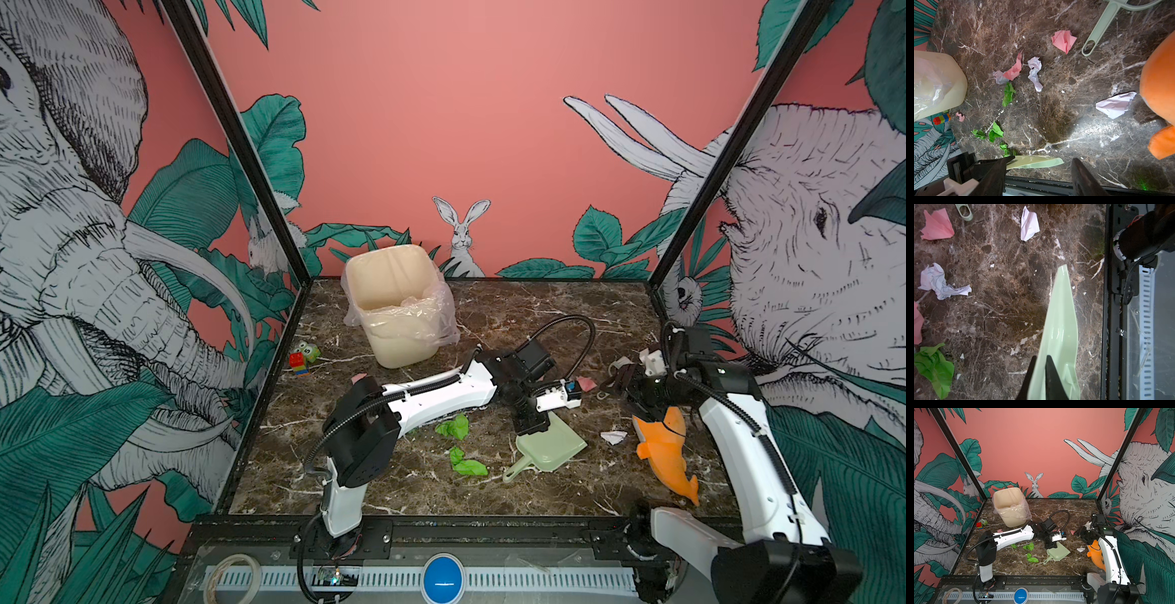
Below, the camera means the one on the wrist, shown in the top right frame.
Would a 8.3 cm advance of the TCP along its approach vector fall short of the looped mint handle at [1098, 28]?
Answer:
Yes
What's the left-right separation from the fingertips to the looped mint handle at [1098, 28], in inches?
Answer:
4.2 in to the right
